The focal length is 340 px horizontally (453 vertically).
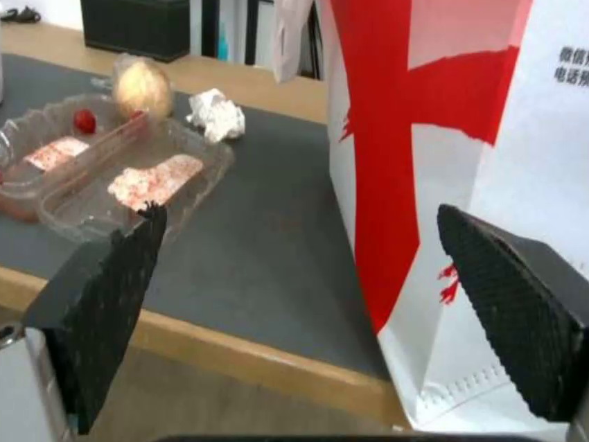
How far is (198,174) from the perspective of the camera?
1.258 feet

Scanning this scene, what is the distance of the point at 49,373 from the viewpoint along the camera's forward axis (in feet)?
0.23

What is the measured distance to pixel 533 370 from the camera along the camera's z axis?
0.08 meters

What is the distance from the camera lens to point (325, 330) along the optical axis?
25.3 cm

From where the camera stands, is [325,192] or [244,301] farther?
[325,192]

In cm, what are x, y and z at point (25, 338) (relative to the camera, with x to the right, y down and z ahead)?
(-5.6, 1.8, 6.8)

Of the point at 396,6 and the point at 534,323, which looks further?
the point at 396,6

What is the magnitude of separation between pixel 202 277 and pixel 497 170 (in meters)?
0.21

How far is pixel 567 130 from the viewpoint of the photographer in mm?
147

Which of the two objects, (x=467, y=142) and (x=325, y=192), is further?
(x=325, y=192)

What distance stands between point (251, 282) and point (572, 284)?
222 millimetres

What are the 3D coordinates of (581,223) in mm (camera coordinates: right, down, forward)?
(132, 1, 160)

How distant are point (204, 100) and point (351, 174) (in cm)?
27.8

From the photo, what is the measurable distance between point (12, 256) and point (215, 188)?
18.6 centimetres

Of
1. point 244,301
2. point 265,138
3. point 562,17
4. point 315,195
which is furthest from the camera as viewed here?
point 265,138

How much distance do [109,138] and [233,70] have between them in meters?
0.45

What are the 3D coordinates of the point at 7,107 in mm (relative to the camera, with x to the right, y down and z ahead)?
(-396, -118, 442)

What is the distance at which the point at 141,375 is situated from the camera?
117.2cm

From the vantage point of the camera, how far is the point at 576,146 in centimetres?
14.8

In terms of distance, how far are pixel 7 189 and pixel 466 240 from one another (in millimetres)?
346

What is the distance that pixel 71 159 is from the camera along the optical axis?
0.32m

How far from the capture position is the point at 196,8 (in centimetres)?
105.8

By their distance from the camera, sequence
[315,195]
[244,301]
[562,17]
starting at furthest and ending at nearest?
1. [315,195]
2. [244,301]
3. [562,17]
